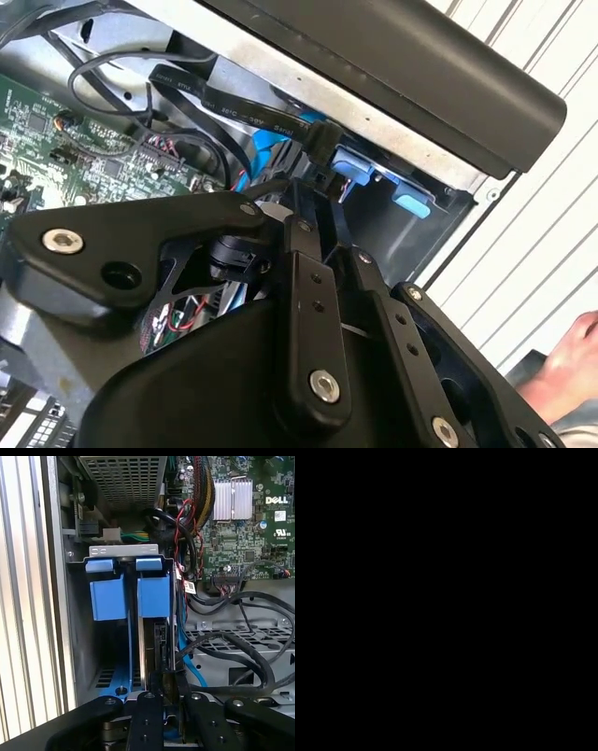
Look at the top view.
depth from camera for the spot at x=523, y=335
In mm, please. 406
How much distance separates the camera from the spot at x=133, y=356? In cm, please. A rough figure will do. 7
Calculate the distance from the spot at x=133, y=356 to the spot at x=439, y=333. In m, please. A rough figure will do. 0.08
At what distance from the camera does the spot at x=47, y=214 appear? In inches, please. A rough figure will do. 3
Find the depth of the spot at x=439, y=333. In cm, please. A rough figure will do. 11
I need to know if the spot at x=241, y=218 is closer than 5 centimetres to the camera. no
